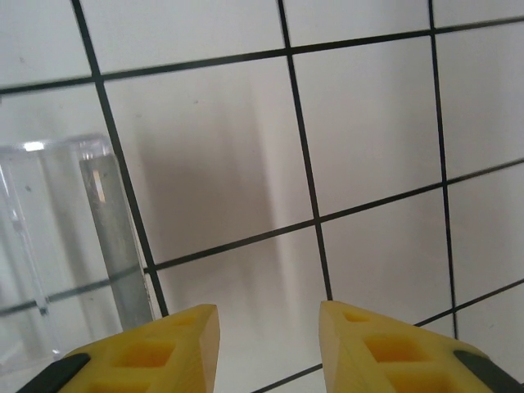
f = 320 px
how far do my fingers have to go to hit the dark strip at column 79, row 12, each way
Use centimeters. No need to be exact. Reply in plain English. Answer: To get to the dark strip at column 79, row 12: 9 cm to the left, 8 cm up and 10 cm forward.
